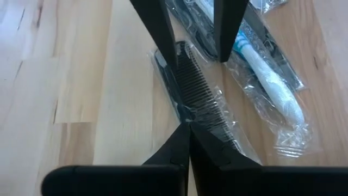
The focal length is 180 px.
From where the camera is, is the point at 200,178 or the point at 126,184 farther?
the point at 200,178

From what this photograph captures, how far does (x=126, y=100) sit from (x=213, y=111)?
0.067 metres

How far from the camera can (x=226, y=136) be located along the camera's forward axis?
0.388 ft

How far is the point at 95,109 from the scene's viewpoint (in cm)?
14.1

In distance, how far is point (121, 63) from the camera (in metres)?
0.150

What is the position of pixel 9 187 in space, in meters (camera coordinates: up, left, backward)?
(-0.066, 0.124, -0.131)

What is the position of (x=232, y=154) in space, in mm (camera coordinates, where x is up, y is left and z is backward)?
(-21, -22, -67)

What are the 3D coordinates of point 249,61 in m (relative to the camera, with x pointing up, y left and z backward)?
(0.027, -0.054, -0.126)

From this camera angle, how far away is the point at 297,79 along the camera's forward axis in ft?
0.409

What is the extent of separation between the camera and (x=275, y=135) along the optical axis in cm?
11.6

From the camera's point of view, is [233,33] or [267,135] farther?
[267,135]

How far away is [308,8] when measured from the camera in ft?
0.461

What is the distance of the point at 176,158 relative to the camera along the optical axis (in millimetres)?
62

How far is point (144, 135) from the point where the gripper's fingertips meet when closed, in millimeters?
39

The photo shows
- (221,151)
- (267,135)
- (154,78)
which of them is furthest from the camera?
(154,78)

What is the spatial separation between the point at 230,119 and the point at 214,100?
0.057 ft

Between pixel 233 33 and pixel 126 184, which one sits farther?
pixel 233 33

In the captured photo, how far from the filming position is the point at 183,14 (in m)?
0.150

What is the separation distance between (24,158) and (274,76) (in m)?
0.198

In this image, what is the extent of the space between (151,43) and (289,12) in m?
0.117

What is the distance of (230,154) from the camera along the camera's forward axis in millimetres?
65

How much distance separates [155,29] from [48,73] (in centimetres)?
13.1

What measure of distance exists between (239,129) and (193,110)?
3.3 centimetres

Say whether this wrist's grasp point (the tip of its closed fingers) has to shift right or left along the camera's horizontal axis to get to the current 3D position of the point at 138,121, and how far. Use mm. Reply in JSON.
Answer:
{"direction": "left", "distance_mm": 38}

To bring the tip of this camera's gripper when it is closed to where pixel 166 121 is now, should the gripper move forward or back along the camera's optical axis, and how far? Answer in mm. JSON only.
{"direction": "forward", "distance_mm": 20}

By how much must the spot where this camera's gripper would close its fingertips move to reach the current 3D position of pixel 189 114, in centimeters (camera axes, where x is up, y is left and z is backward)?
(0.8, 0.0, -1.6)

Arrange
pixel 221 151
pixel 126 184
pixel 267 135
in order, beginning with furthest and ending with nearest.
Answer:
pixel 267 135 → pixel 221 151 → pixel 126 184
